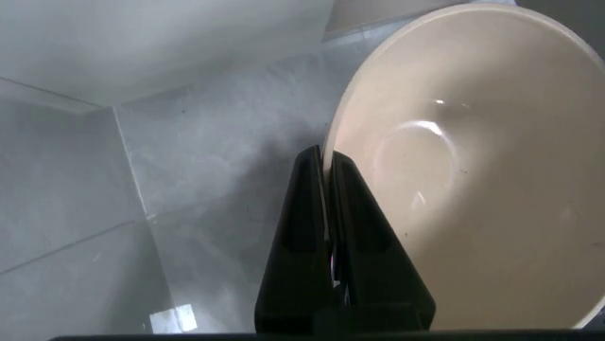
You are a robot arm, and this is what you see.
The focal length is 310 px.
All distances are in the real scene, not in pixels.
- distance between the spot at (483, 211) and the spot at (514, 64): 7.4 centimeters.
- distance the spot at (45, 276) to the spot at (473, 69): 50.0 centimeters.
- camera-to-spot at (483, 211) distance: 16.3 centimeters.
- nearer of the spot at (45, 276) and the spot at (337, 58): The spot at (45, 276).
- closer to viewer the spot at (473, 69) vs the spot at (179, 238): The spot at (473, 69).
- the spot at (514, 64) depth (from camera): 13.6 centimeters.
